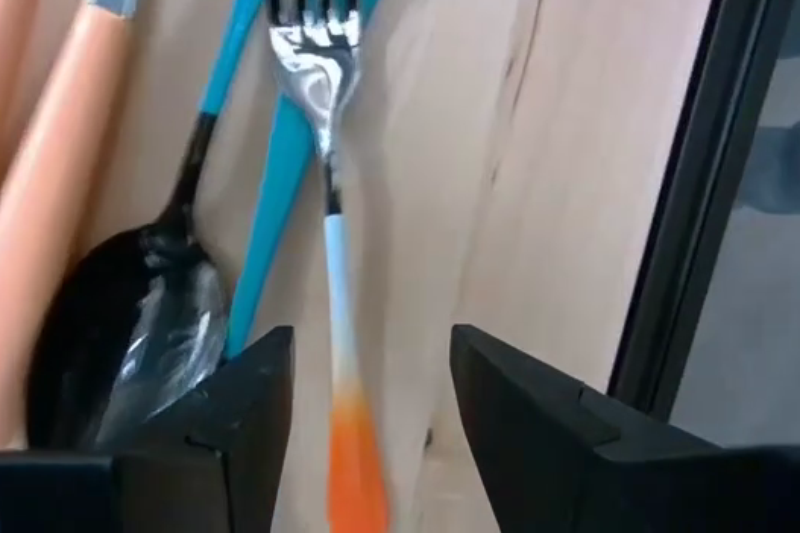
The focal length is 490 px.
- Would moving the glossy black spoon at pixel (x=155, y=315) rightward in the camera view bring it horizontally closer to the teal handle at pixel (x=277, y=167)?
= yes
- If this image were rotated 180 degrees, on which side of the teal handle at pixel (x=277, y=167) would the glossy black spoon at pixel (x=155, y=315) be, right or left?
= right
